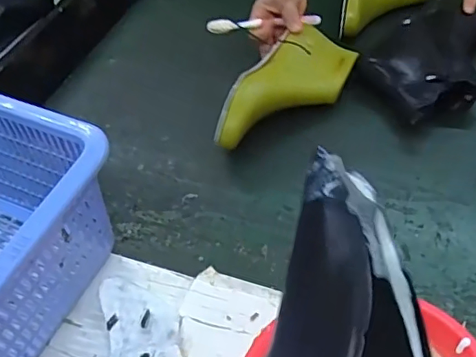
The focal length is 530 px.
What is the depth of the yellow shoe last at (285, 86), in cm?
67.3
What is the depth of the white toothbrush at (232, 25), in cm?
73.8
